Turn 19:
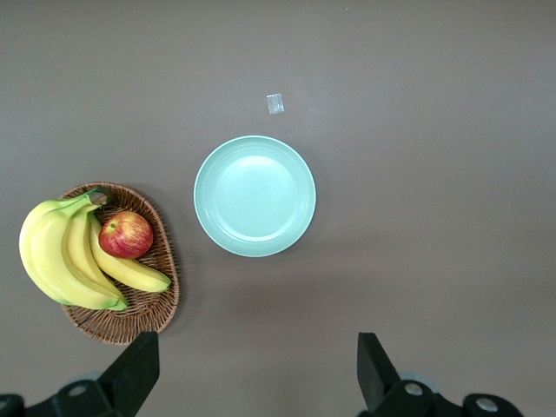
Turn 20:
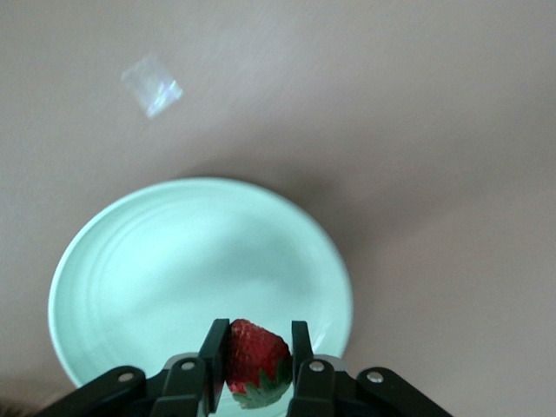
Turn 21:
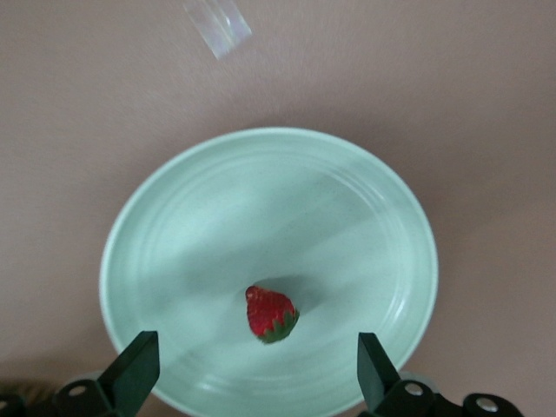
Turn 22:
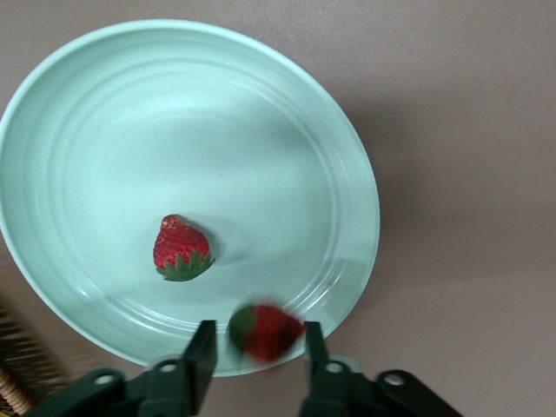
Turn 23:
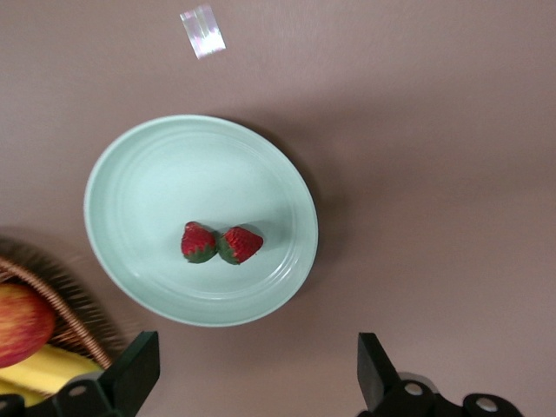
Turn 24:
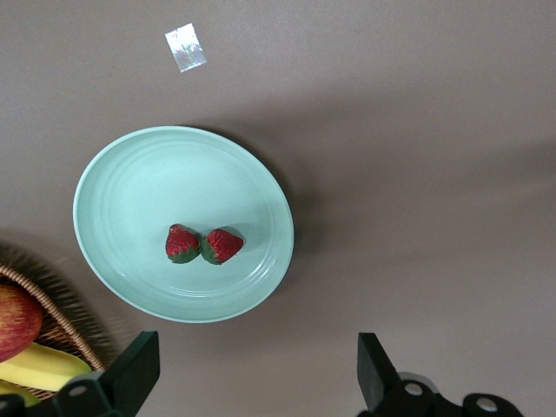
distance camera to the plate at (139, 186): 30.9 centimeters.
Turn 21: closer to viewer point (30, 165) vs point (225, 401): Point (30, 165).
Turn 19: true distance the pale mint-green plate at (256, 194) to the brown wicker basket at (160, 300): 24.4 centimeters.
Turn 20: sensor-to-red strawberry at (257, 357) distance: 13.8 centimeters.
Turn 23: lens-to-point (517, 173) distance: 27.8 centimeters.
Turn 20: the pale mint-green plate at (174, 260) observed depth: 23.5 centimeters.
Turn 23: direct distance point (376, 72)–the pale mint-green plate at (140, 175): 21.0 centimeters.
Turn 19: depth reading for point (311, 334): 60.1 centimeters.
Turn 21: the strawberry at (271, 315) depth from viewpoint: 20.0 centimeters.
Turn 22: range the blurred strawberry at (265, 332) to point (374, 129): 11.5 centimeters.
